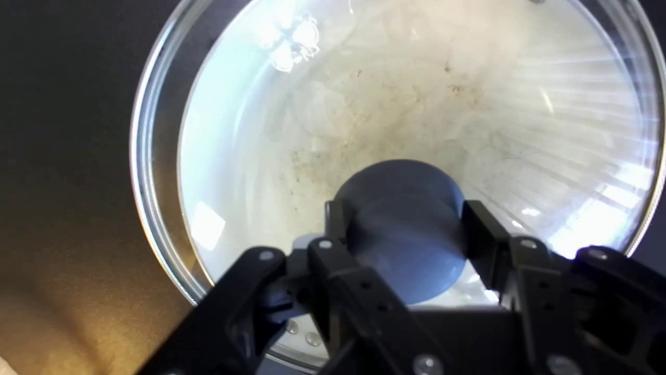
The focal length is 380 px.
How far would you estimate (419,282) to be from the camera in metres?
0.154

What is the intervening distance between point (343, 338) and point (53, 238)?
34.9cm

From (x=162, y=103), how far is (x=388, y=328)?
0.170 m

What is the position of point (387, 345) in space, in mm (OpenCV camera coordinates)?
(10, 30, 74)

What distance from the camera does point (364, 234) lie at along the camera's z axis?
0.512 ft

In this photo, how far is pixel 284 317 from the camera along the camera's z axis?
0.117 m

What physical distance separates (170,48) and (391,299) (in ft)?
0.543

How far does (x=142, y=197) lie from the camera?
7.86 inches

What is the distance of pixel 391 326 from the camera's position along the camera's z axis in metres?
0.080

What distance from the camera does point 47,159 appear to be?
0.322m

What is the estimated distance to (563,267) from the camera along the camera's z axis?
0.120m

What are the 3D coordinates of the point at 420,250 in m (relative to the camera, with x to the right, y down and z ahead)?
(0.034, 0.025, 0.152)

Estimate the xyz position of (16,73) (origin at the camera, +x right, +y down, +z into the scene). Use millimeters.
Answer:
(-256, -93, 306)

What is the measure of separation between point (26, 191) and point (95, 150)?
81 mm

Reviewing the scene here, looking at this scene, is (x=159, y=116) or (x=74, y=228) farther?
(x=74, y=228)

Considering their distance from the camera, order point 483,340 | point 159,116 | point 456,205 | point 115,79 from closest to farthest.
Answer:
point 483,340, point 456,205, point 159,116, point 115,79

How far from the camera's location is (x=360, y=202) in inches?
6.47

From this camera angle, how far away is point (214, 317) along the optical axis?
90 mm

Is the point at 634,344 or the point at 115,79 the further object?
the point at 115,79

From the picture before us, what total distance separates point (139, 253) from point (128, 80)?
145 mm

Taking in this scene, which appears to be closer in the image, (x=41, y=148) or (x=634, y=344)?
(x=634, y=344)

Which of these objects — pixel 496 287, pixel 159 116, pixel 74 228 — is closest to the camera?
pixel 496 287

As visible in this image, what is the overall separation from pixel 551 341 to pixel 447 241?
79mm
